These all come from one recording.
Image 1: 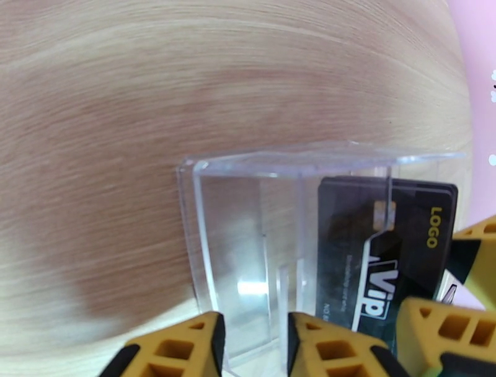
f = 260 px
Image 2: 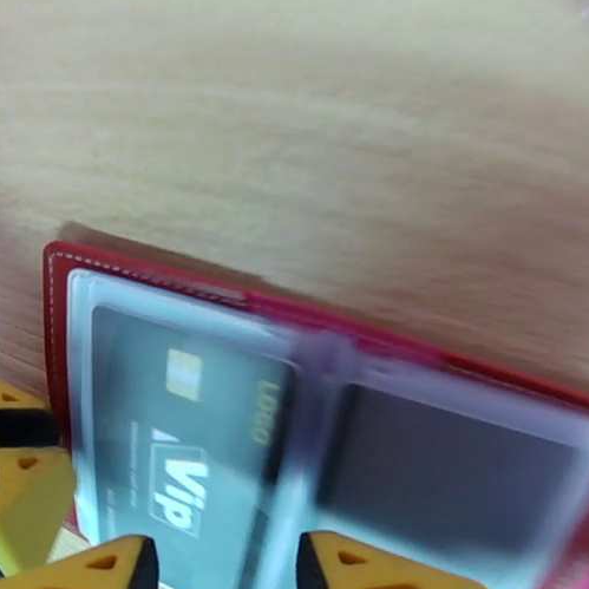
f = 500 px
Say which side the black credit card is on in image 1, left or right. right
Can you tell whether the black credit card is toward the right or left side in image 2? left
